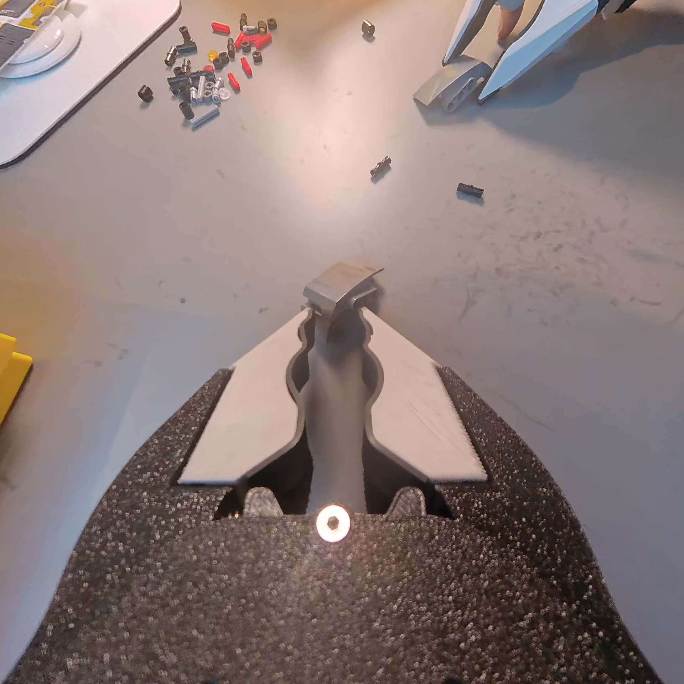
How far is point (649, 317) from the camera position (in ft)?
0.52

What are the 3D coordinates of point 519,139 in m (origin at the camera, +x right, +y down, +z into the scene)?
(0.122, -0.138, 0.196)

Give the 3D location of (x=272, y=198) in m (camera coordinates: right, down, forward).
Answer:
(-0.047, -0.097, 0.194)

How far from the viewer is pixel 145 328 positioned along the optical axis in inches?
6.76

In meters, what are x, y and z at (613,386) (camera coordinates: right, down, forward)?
(0.140, 0.023, 0.148)

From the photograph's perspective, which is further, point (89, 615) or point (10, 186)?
point (10, 186)

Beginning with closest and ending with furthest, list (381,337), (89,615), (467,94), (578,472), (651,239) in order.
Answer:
(89,615) < (381,337) < (578,472) < (651,239) < (467,94)

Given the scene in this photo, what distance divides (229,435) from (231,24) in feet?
1.16

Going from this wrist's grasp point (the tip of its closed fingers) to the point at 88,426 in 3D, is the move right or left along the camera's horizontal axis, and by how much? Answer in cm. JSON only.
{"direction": "left", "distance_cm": 13.8}

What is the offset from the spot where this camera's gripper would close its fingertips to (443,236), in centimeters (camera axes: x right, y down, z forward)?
(6.3, -5.2, 2.6)

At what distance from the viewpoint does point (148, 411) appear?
157mm

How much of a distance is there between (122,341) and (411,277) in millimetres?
176

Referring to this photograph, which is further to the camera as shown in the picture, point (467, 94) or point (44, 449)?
point (467, 94)

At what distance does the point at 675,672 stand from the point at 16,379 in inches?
13.24

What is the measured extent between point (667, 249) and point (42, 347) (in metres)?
0.37

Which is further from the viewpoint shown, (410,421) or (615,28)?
(615,28)

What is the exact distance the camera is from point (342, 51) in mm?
230

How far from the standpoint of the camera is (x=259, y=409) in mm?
80

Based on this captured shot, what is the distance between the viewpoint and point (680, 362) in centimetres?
14.9

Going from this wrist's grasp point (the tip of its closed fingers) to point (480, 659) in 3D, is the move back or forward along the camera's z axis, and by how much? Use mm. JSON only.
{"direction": "back", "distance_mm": 114}

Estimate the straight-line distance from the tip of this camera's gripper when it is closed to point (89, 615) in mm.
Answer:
128

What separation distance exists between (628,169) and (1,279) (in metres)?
0.41

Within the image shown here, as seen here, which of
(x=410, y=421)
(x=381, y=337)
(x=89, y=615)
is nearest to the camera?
(x=89, y=615)

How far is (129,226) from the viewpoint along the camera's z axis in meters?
0.19

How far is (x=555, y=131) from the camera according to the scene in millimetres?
197

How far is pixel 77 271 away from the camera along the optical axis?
0.18 metres

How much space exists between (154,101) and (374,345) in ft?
0.90
